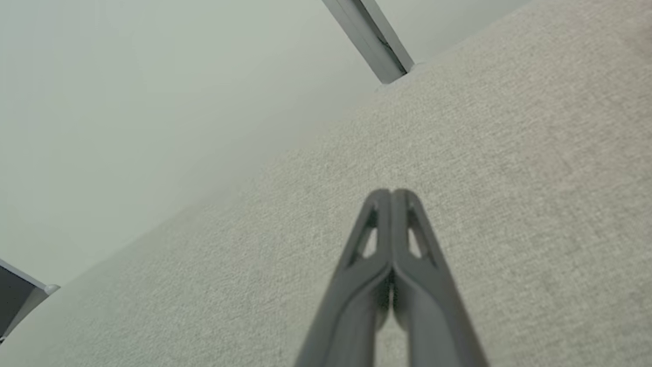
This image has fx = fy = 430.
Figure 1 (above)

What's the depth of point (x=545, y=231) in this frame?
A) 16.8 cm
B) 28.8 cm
A
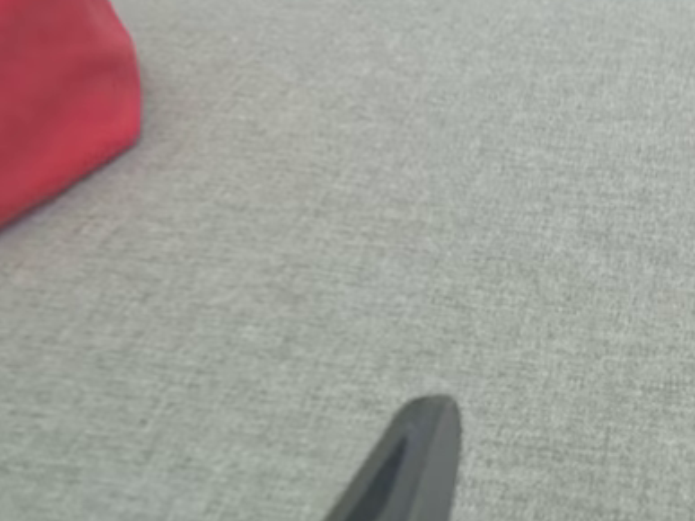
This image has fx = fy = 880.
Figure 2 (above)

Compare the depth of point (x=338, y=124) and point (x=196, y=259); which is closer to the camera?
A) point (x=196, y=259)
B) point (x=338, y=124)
A
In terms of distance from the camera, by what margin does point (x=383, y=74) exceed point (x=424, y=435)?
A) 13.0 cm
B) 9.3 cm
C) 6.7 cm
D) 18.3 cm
D
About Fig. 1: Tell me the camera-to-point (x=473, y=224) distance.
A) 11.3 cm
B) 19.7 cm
B
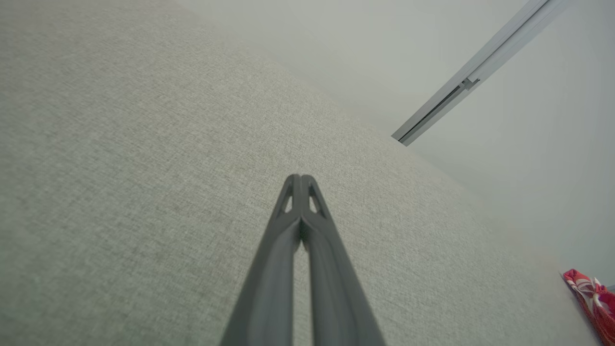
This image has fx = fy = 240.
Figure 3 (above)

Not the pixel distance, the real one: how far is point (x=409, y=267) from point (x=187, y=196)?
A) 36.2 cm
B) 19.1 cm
B
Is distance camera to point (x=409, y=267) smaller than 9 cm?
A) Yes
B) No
B
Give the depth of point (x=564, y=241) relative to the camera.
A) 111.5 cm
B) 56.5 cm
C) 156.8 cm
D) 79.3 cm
D
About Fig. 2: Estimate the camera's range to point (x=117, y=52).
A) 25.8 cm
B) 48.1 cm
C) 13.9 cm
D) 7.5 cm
A
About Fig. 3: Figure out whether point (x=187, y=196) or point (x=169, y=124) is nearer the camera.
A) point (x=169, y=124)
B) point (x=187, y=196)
B
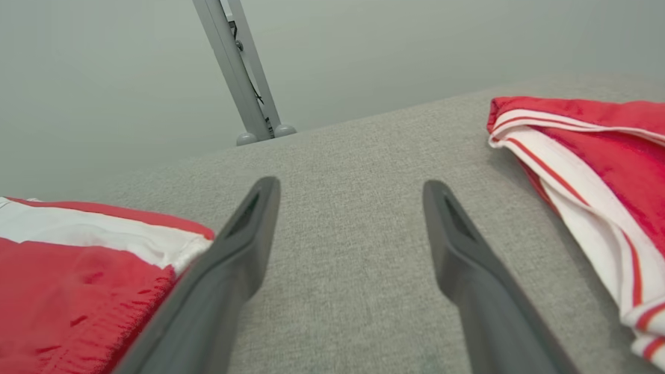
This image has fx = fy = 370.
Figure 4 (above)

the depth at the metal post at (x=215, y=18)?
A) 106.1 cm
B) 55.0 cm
B
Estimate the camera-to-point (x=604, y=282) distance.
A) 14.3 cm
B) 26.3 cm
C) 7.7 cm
A
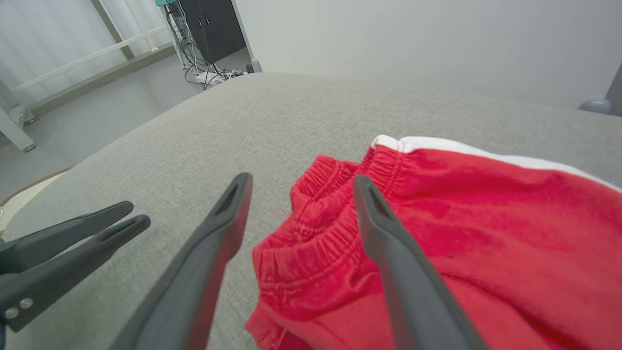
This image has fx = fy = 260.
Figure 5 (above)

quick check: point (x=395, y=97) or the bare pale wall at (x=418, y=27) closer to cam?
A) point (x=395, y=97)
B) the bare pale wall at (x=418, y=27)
A
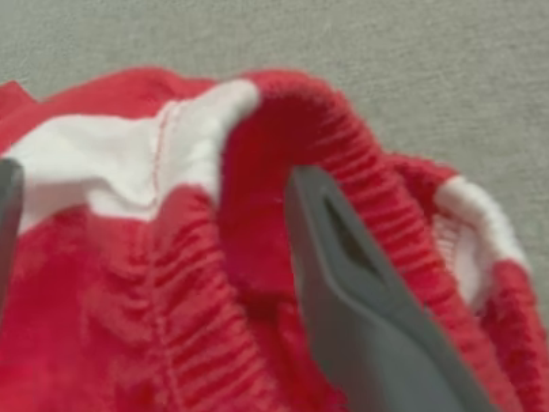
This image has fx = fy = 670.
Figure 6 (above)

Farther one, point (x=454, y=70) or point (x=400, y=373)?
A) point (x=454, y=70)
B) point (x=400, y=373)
A
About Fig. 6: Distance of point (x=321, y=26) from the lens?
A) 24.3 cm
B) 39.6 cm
A
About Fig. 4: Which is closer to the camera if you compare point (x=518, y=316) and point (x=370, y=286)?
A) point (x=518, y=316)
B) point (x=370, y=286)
A
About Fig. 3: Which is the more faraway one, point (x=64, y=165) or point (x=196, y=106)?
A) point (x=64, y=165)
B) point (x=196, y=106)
B
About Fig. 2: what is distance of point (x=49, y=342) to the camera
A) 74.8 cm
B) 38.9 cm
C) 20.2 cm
C
